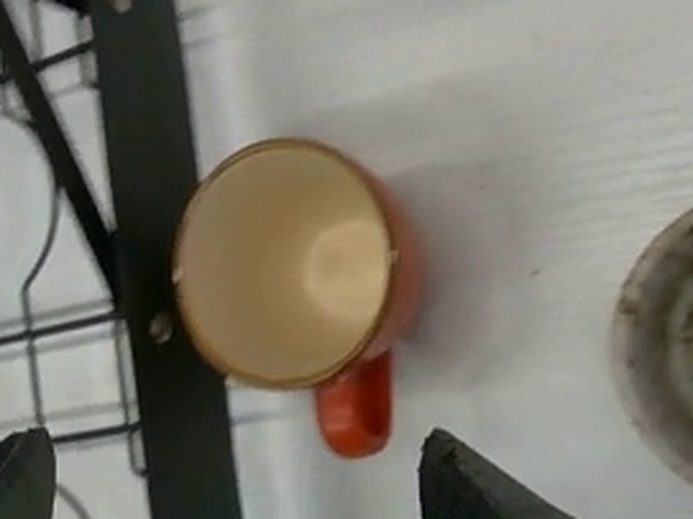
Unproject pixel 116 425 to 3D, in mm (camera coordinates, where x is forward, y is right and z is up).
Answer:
(338, -79, -57)

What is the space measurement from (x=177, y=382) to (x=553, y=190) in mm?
117

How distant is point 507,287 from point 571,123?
48mm

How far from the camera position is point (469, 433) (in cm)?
29.2

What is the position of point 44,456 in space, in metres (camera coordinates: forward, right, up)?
(0.134, -0.042, -0.027)

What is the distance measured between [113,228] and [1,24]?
0.059 m

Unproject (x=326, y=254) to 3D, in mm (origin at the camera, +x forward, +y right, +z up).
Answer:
(293, -6, 1)

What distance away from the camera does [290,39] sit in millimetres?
322

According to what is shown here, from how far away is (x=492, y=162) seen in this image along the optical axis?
0.964 ft

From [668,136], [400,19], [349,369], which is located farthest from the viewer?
[400,19]

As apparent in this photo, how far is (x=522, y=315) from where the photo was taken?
28.8cm

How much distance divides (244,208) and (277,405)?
0.075 metres

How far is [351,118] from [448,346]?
7.5cm

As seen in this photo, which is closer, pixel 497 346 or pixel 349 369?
pixel 349 369

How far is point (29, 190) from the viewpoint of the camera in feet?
1.178

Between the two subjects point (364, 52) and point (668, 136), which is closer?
point (668, 136)

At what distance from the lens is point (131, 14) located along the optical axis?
288 millimetres

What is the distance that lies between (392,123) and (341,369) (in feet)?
0.290

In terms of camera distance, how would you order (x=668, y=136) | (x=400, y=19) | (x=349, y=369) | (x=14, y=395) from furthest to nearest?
(x=14, y=395) → (x=400, y=19) → (x=668, y=136) → (x=349, y=369)

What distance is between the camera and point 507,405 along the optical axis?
0.288m

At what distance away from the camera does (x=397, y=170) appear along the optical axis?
1.001ft

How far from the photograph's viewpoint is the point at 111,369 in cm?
34.2

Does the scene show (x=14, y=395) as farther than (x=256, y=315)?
Yes
